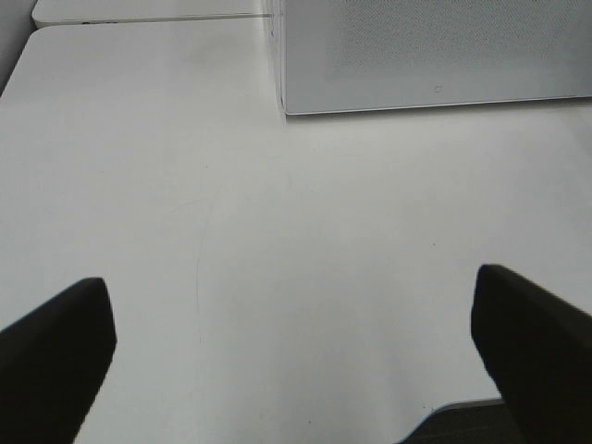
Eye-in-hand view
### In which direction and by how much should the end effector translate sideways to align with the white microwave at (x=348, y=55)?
right 2.4 inches

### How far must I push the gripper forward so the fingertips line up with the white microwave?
approx. 15.4 inches

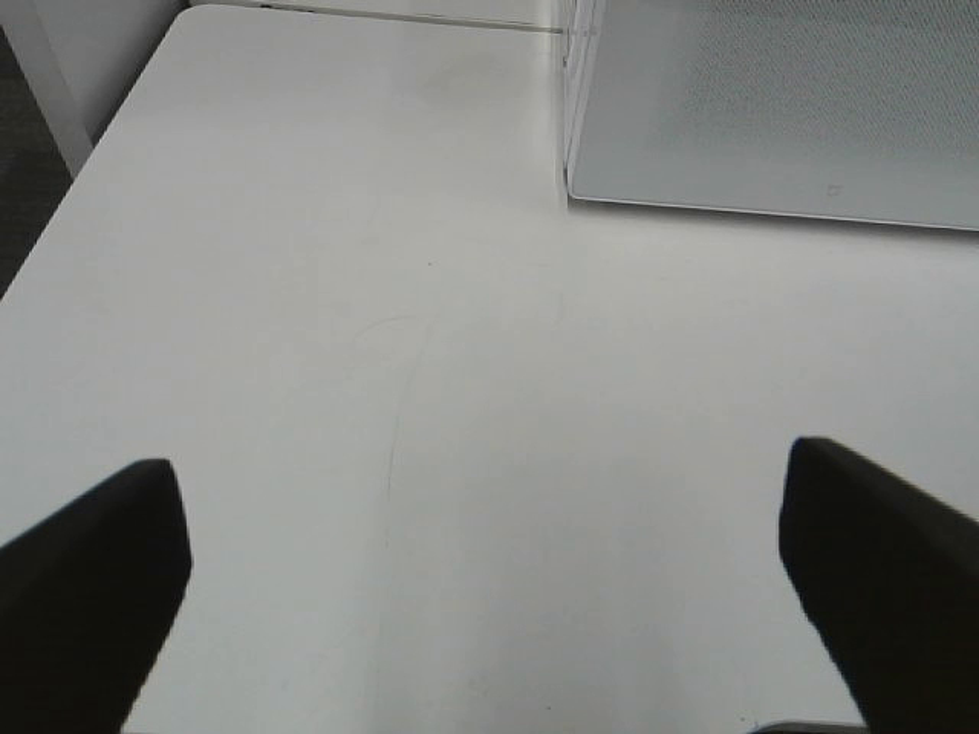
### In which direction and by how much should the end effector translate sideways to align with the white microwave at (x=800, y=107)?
right 8.0 inches

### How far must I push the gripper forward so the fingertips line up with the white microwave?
approx. 15.4 inches

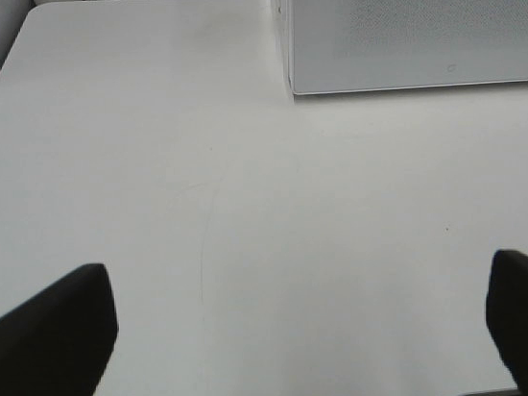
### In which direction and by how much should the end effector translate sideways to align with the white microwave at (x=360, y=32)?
right 2.5 inches

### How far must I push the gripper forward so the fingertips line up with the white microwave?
approx. 15.4 inches

